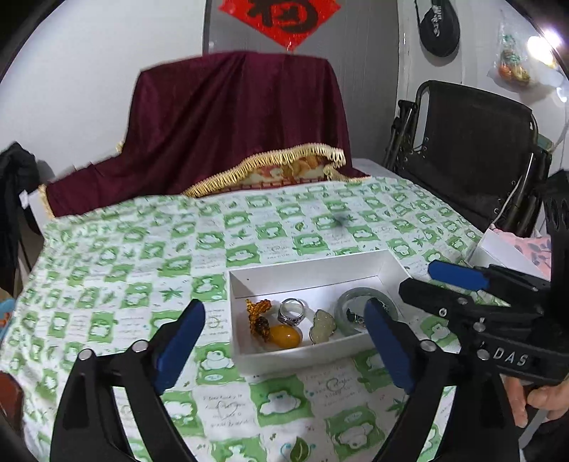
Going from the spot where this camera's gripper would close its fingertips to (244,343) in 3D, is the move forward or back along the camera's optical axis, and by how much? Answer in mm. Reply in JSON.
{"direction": "forward", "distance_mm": 57}

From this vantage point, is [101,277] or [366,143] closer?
[101,277]

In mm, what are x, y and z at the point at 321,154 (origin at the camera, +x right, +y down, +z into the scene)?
(81, -195, 454)

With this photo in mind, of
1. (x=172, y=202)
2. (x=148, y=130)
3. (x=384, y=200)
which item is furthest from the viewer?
(x=384, y=200)

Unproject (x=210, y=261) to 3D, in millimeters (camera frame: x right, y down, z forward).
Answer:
(-99, 26, 280)

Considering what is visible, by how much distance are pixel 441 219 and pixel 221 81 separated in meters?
0.531

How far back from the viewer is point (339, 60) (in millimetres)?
589

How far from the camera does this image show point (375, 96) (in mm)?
700

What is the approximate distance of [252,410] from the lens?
0.137 meters

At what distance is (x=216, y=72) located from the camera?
0.980 feet

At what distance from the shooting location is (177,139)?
336 mm

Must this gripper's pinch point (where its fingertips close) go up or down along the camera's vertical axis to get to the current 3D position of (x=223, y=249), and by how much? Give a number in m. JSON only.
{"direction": "up", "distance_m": 0.024}

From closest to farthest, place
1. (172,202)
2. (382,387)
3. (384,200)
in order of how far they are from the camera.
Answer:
1. (382,387)
2. (172,202)
3. (384,200)

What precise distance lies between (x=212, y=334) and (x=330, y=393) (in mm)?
126

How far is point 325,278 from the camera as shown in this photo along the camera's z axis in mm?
242

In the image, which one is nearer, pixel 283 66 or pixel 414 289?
pixel 414 289

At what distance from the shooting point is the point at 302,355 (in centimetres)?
15.0

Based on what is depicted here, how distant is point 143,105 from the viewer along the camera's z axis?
0.284 m

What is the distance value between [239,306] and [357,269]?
0.141 metres

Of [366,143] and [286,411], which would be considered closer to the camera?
[286,411]

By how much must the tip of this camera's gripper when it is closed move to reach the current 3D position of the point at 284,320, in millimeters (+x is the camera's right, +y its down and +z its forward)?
(-1, 41, 70)

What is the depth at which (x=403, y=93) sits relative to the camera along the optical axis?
26.84 inches

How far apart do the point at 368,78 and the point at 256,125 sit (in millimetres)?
640

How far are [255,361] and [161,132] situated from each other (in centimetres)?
39.2

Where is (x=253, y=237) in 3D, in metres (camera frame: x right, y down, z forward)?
(-0.048, -0.007, 0.322)

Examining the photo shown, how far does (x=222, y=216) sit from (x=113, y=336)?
0.262 metres

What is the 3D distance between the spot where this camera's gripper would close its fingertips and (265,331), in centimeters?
7.1
